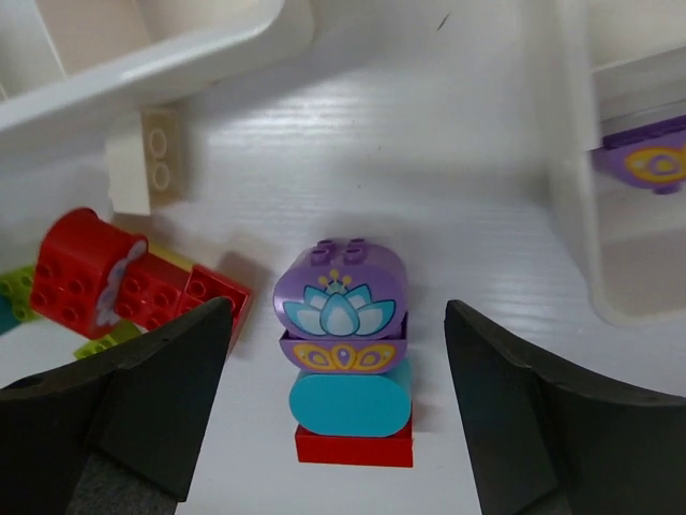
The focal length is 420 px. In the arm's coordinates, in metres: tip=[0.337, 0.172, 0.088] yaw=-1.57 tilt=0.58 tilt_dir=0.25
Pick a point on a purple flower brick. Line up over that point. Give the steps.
Purple flower brick: at (341, 290)
Spot straight below the gripper: (356, 268)
Gap right in the picture ≈ -0.007 m
Gap up in the picture ≈ -0.011 m
Picture right, in the arm's axes = (cos(yaw), sin(yaw)) = (cos(-1.57), sin(-1.57)) = (0.001, -1.000)
Picture up, in the arm's axes = (-sin(yaw), cos(yaw)) = (1.000, 0.001)
Move = gap right · picture right + gap up · picture up = -0.007 · (0.001, -1.000) + (-0.011) · (1.000, 0.001) = (-0.011, 0.007) m
Goal = tip + move = (0.337, 0.172) + (-0.011, 0.007) = (0.326, 0.179) m
Distance to move = √((-0.011)² + 0.007²) = 0.013 m
Lined up before moving (within 0.02 m)? 0.013 < 0.02, so yes
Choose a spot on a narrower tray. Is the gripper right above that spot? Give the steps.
Narrower tray: at (579, 215)
Spot straight below the gripper: (356, 268)
Gap right in the picture ≈ 0.084 m
Gap up in the picture ≈ 0.032 m
Picture right, in the arm's axes = (cos(yaw), sin(yaw)) = (cos(-1.57), sin(-1.57)) = (0.001, -1.000)
Picture up, in the arm's axes = (-sin(yaw), cos(yaw)) = (1.000, 0.001)
Move = gap right · picture right + gap up · picture up = 0.084 · (0.001, -1.000) + 0.032 · (1.000, 0.001) = (0.032, -0.084) m
Goal = tip + move = (0.337, 0.172) + (0.032, -0.084) = (0.369, 0.088) m
Distance to move = √(0.032² + (-0.084)²) = 0.090 m
Lined up (within 0.02 m)? 0.090 ≥ 0.02, so no
